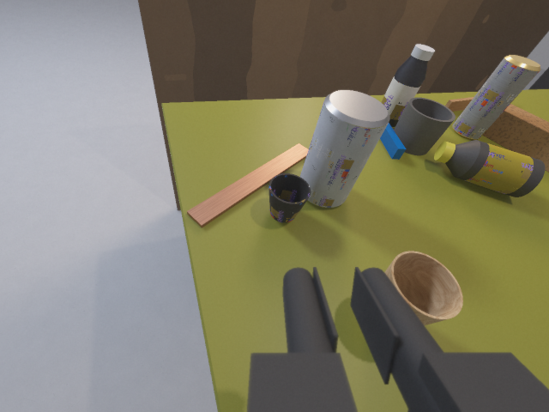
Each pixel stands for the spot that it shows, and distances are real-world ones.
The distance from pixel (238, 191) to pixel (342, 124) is 0.142 m.
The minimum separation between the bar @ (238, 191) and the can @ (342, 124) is 0.022 m.
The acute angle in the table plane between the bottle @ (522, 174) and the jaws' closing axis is 21 deg.
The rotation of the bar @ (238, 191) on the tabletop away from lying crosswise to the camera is 49 deg.
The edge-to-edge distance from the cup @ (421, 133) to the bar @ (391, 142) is 0.005 m.
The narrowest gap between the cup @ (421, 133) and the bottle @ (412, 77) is 0.014 m.
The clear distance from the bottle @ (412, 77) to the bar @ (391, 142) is 0.019 m.
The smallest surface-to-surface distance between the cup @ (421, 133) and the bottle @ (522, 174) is 0.011 m.
